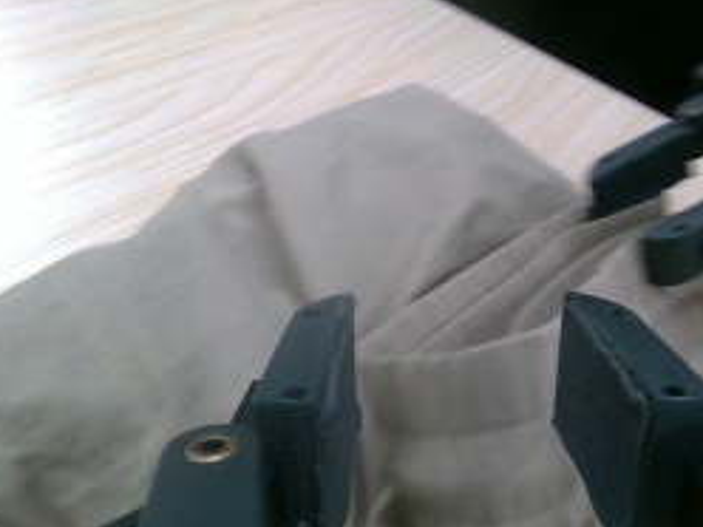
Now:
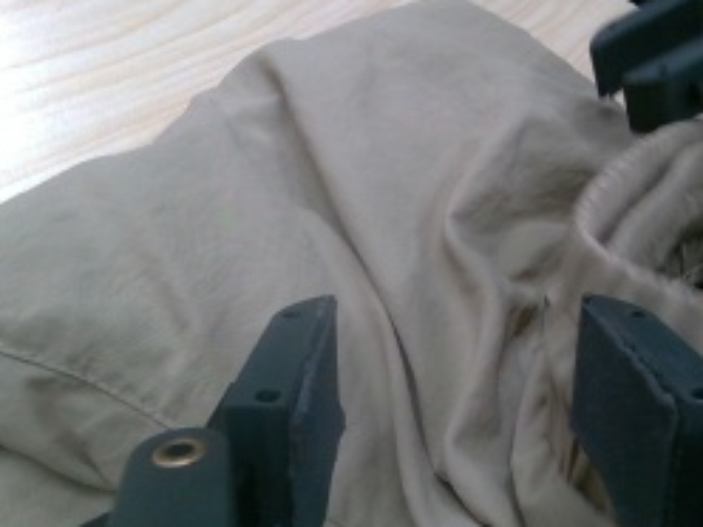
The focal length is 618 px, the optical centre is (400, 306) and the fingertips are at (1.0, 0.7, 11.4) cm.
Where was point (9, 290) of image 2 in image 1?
[5, 375]
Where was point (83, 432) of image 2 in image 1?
[66, 502]
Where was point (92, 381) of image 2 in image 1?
[76, 455]
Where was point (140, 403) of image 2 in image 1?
[119, 475]
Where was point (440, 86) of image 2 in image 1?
[404, 174]
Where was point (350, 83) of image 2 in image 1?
[321, 173]
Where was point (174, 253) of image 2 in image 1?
[154, 338]
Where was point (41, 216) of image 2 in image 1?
[35, 306]
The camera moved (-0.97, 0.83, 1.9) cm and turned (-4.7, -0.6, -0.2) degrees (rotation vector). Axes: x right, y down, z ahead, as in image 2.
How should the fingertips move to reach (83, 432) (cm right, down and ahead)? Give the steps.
In image 1: (66, 502)
Lens distortion: small, but the parallax is too slight for a reliable depth
Depth by eye ≈ 12.7 cm
Right of the camera = (x - centre x) · depth / focal length = (83 - 400) · 12.7 / 618 = -6.5 cm
Down from the camera = (y - centre y) · depth / focal length = (432 - 306) · 12.7 / 618 = 2.6 cm
Offset = (right, down, depth) - fingertips = (-6.5, 2.6, 12.7) - (1.0, 0.7, 11.4) = (-7.5, 1.9, 1.3) cm
Is that point where the fingertips would close? no
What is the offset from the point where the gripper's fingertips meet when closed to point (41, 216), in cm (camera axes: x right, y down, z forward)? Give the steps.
In image 1: (35, 306)
Lens distortion: small
With the camera's turn undone = (35, 306) rotated by (4.7, 0.6, 0.2) degrees = (43, 254)
Shift in y = 254 - 216 = 38 px
Pixels from centre = 254 - 306 = -52 px
Depth = (focal length · move down - pixels from centre · move ahead) / shift = (618 · 0.83 - (-52) · 1.9) / 38 = (512.94 - (-98.8)) / 38 = 611.74 / 38 = 16.1 cm
Right of the camera ≈ -9.5 cm
Down from the camera ≈ -2.4 cm
Offset = (right, down, depth) - fingertips = (-9.5, -2.4, 16.1) - (1.0, 0.7, 11.4) = (-10.5, -3.1, 4.7) cm
Is that point where the fingertips would close? no
